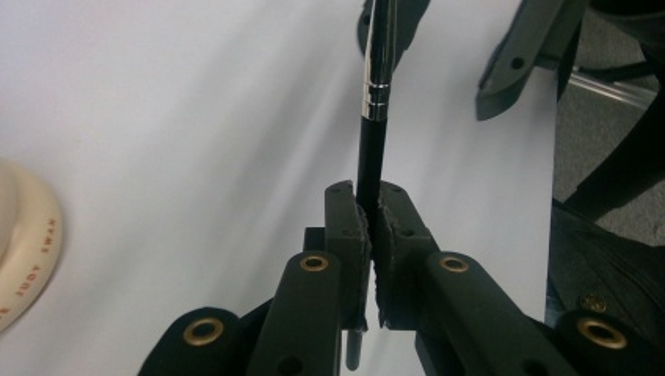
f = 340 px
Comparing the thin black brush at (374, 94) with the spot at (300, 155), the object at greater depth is the spot at (300, 155).
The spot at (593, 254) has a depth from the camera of 11.4 inches.
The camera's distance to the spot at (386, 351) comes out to 7.0 inches.
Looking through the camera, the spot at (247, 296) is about 7.2 inches away.
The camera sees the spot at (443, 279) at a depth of 2.6 inches.
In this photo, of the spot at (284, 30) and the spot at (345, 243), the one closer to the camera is the spot at (345, 243).
